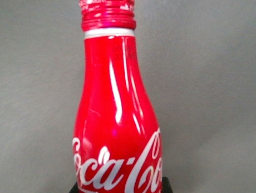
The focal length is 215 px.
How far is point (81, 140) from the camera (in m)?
0.110
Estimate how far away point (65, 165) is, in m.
0.214
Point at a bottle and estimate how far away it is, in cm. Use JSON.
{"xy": [117, 146], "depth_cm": 10.4}
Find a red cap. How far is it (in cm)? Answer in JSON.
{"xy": [106, 7], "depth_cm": 10.1}
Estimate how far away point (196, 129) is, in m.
0.218
